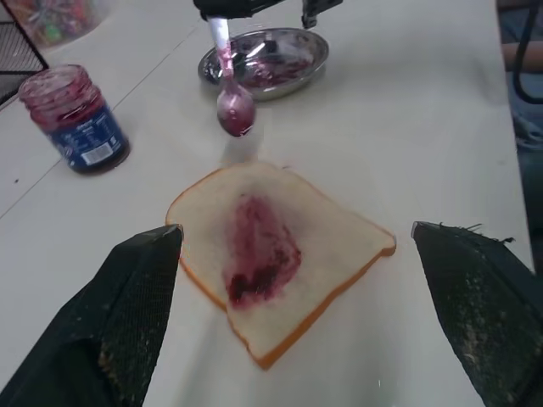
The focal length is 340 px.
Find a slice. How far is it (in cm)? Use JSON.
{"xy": [280, 264], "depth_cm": 20.6}
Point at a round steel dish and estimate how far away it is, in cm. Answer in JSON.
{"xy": [314, 69], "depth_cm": 33.0}
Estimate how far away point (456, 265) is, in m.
0.075
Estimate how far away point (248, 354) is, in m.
0.183
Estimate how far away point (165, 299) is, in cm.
8.9
